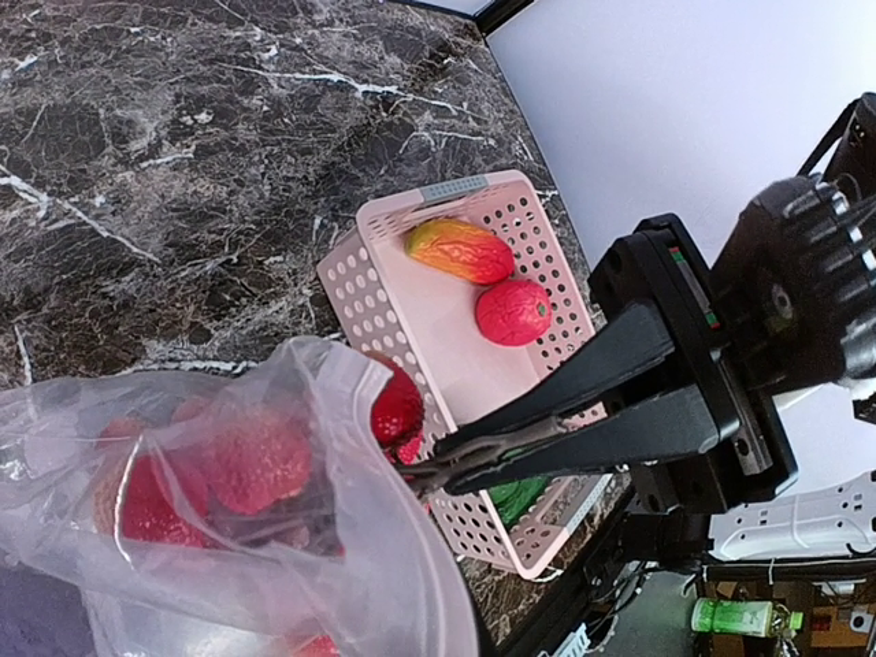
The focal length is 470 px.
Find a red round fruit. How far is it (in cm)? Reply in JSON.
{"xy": [512, 314], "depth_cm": 41.2}
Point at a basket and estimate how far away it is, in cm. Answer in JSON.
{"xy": [482, 379], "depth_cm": 43.7}
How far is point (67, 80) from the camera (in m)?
0.243
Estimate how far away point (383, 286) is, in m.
0.287
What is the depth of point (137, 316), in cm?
26.1
